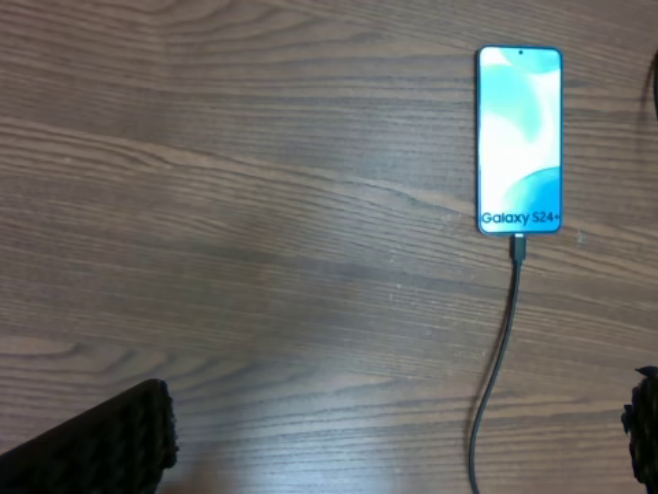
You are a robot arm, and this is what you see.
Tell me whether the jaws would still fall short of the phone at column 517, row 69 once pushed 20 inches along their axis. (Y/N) N.
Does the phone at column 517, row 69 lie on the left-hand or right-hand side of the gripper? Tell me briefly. From the hand's current position, the phone at column 517, row 69 is to the right.
